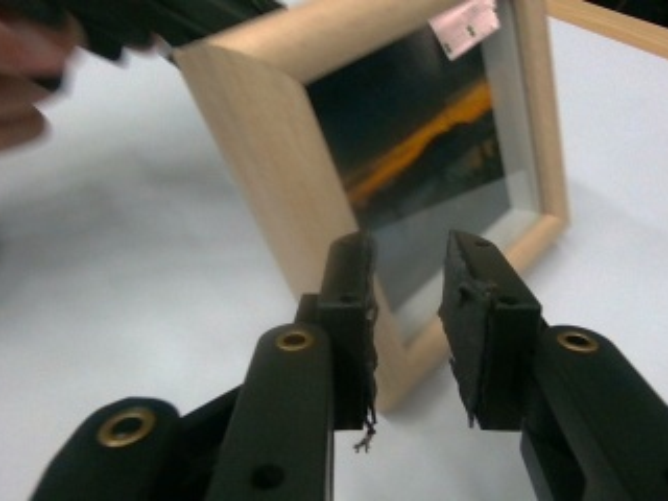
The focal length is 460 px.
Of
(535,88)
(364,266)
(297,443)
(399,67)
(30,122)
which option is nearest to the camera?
(297,443)

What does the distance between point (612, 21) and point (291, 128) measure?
424 millimetres

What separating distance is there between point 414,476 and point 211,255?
132 millimetres

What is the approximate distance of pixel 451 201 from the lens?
0.544 ft

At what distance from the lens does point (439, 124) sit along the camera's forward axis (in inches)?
6.12

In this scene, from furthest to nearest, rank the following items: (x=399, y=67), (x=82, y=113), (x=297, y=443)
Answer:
(x=82, y=113) → (x=399, y=67) → (x=297, y=443)

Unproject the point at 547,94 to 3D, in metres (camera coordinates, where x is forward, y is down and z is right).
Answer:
(0.165, -0.059, 0.081)

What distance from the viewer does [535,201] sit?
7.33 inches

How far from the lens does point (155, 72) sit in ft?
1.145

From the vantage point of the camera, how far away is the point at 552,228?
0.181m

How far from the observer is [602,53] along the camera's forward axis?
31.5 centimetres

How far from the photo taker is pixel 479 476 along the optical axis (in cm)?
14.3

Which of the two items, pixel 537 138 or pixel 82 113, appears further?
pixel 82 113

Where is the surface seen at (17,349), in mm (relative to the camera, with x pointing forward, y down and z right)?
(193, 41, -129)

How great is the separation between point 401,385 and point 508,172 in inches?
3.77

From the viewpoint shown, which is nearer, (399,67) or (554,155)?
(399,67)

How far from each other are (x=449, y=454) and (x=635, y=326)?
0.303 ft

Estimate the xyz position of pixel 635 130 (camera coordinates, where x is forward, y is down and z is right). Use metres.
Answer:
(0.253, -0.071, 0.177)

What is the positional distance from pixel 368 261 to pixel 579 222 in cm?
16.6

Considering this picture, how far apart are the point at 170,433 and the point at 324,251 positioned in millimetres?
56

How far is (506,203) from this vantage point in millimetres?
184

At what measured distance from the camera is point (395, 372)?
147 millimetres

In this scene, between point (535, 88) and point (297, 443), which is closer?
point (297, 443)
